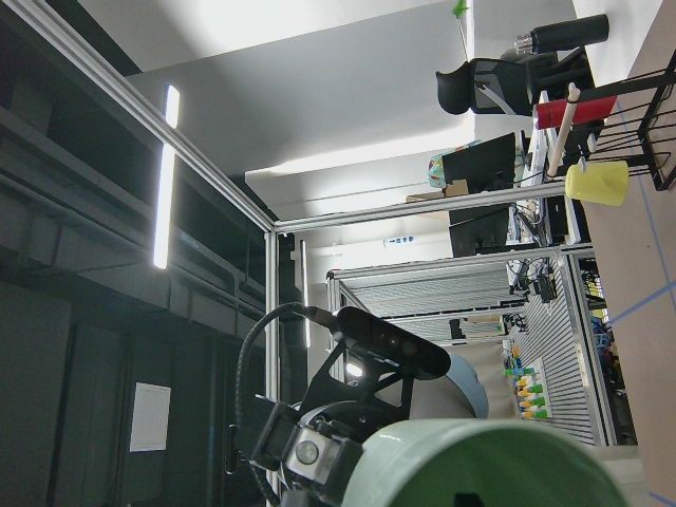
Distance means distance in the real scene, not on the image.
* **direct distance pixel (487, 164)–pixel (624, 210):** 115.4 centimetres.
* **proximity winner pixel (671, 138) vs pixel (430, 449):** Pixel (430, 449).
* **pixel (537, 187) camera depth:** 136.6 centimetres.
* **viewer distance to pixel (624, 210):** 104.7 centimetres.
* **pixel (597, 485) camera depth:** 19.5 centimetres.
